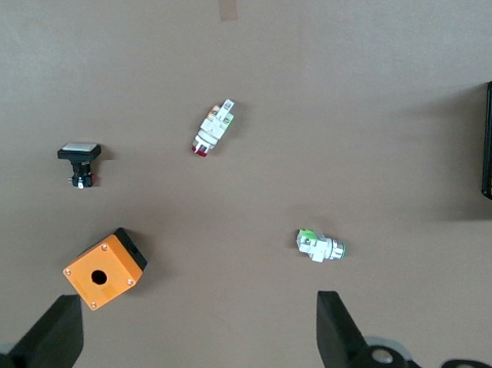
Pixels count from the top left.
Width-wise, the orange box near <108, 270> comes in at 9.4 centimetres.
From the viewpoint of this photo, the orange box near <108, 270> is 53.1 centimetres away.
